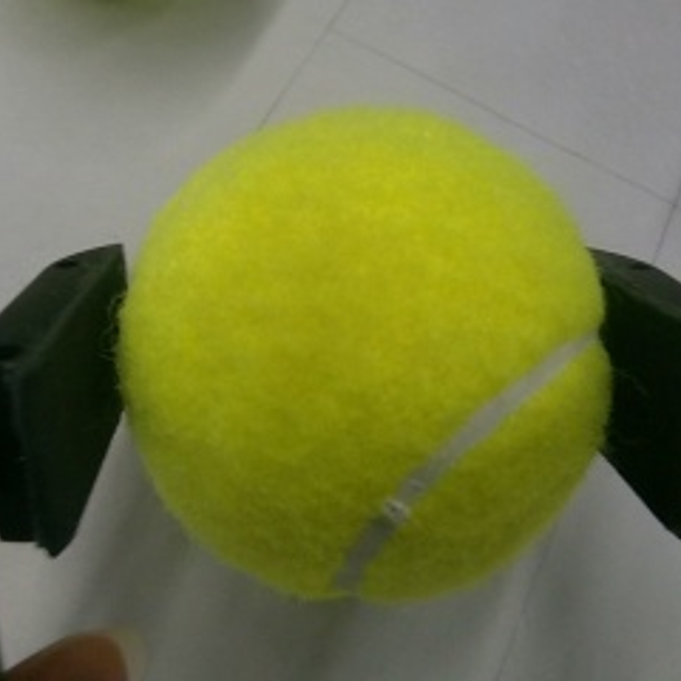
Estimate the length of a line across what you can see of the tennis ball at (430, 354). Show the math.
True span ≈ 5.3 cm
Edge pixels: (120, 354), (602, 354)
Apparent span = 602 - 120 = 482 px
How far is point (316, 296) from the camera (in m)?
0.061
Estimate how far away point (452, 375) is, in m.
0.060
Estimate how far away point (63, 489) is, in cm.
7.9
